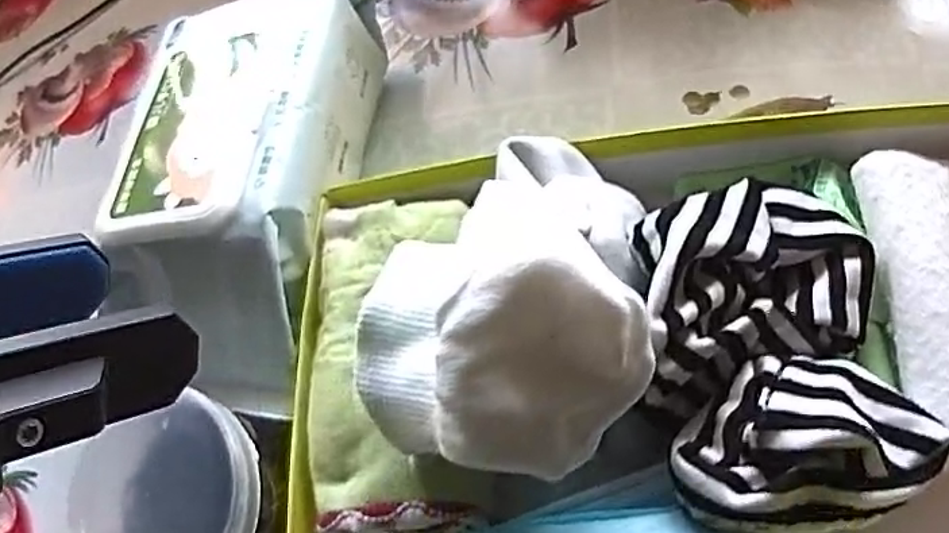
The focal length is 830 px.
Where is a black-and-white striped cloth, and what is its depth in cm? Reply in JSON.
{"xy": [787, 437], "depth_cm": 21.1}
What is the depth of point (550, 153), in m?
0.250
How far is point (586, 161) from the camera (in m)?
0.263
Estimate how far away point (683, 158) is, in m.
0.273
